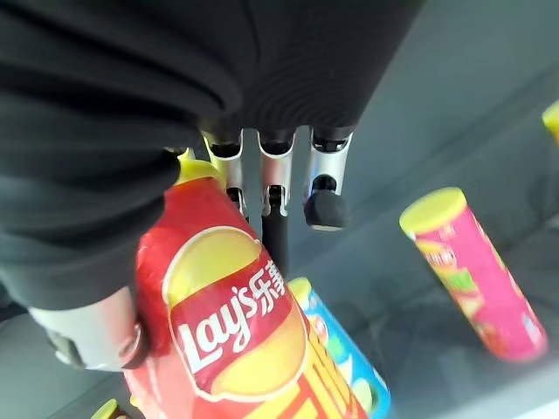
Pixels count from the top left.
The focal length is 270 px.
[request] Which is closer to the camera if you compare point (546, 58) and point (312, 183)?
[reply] Point (312, 183).
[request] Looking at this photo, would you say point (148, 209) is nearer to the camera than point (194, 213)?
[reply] Yes.
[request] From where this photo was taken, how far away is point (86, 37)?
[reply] 1.5 inches.
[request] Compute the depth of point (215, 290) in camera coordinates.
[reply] 3.3 inches.
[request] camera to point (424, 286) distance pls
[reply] 19.8 inches.
